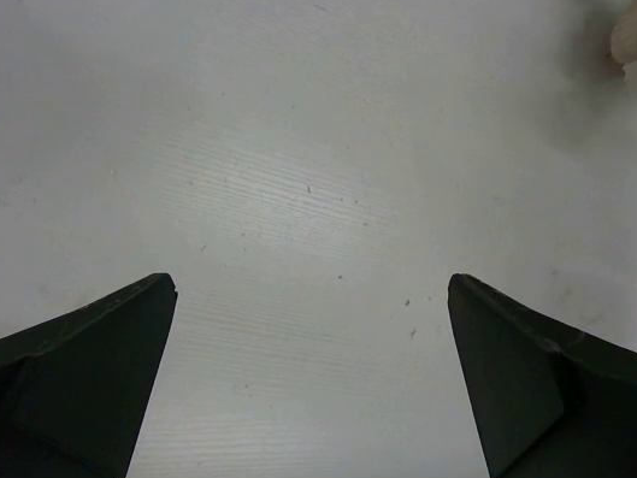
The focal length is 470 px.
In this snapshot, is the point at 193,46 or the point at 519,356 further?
the point at 193,46

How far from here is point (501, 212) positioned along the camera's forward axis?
1.496 ft

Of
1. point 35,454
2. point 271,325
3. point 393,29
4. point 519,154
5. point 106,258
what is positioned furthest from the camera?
point 519,154

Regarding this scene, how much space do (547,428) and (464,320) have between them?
52 millimetres

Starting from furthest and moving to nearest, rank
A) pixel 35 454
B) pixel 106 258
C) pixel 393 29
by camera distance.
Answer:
pixel 393 29
pixel 106 258
pixel 35 454

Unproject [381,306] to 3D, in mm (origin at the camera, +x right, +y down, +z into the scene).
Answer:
(52, 55, 387)

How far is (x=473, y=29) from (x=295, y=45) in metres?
0.20

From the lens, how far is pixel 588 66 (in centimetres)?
53.4

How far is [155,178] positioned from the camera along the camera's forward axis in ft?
1.01

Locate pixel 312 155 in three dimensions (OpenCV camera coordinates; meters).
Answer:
(-0.004, -0.064, 0.362)

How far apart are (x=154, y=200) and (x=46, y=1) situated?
0.436 feet

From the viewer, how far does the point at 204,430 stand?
319 millimetres

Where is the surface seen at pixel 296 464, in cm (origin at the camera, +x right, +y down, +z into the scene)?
(-1.6, 16.6, 34.9)

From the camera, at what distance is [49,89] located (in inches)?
11.16

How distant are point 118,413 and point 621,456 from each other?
0.10 m

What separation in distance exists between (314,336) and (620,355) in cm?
28.7

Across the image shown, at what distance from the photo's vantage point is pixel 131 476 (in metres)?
0.30

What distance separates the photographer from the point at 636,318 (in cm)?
56.1

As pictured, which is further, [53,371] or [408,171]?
[408,171]

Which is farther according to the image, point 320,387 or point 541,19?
point 541,19

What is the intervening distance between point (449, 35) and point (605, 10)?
273mm

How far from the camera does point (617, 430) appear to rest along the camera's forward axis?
0.06m

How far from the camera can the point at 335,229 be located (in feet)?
1.21
